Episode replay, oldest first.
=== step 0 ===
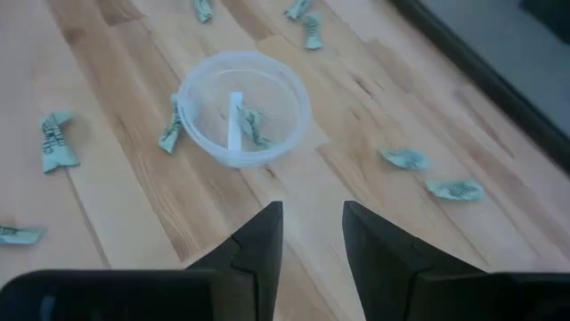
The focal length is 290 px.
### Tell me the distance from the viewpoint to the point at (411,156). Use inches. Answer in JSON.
{"value_in": 11.5}

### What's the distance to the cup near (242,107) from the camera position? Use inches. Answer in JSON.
{"value_in": 11.2}

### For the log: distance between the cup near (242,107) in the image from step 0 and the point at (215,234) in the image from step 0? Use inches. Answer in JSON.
{"value_in": 4.8}

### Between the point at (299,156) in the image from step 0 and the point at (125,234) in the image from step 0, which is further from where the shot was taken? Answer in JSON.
{"value": "point at (299,156) in the image from step 0"}

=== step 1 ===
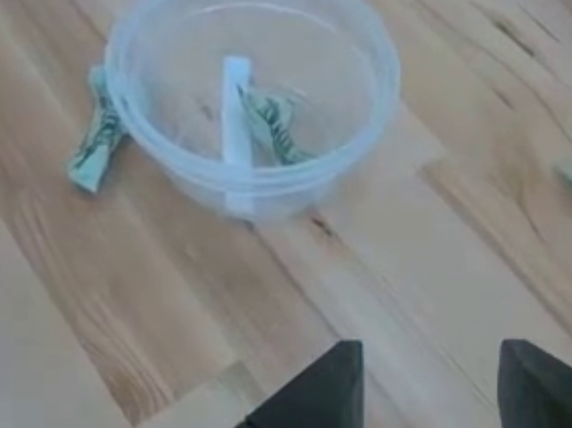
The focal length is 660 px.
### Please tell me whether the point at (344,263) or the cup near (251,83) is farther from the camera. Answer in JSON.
{"value": "cup near (251,83)"}

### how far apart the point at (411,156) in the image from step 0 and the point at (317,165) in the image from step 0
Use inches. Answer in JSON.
{"value_in": 3.9}

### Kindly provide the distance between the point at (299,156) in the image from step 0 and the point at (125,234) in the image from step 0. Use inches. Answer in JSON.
{"value_in": 6.4}

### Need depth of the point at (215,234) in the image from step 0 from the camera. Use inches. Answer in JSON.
{"value_in": 9.3}

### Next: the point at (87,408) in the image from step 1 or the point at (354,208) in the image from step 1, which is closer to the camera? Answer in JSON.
{"value": "point at (87,408) in the image from step 1"}

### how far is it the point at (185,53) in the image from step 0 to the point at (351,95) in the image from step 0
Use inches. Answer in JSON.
{"value_in": 7.4}

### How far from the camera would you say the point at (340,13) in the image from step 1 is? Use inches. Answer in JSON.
{"value_in": 10.5}

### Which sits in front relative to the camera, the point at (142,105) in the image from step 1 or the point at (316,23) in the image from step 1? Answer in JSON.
{"value": "point at (142,105) in the image from step 1"}

